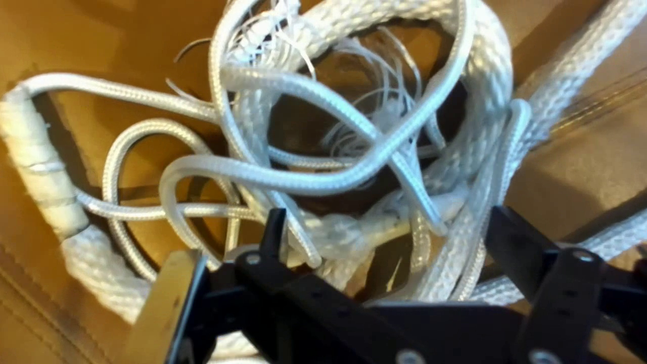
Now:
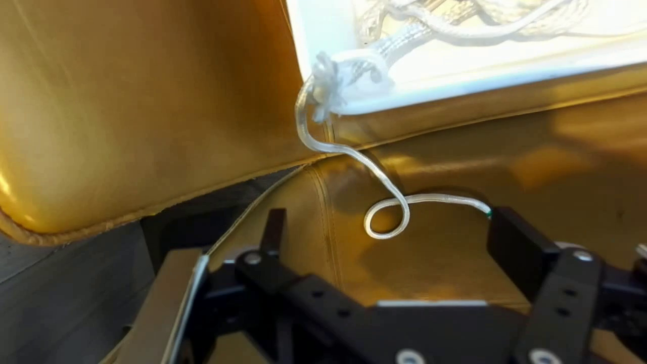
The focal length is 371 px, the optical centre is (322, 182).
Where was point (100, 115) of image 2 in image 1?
out of view
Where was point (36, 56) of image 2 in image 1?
out of view
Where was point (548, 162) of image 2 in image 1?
out of view
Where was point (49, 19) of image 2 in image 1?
out of view
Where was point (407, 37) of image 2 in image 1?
out of view
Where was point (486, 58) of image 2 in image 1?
out of view
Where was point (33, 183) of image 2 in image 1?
out of view
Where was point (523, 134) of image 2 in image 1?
out of view
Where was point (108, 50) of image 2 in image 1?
out of view
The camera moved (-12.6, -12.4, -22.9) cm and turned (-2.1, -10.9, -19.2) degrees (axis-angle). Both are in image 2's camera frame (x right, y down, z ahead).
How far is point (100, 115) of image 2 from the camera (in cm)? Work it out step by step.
Match in image 1: out of view, so can't triangulate
Depth by eye ≈ 16.7 cm
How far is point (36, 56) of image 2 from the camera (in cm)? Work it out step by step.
Match in image 1: out of view, so can't triangulate
Depth by eye ≈ 15.1 cm
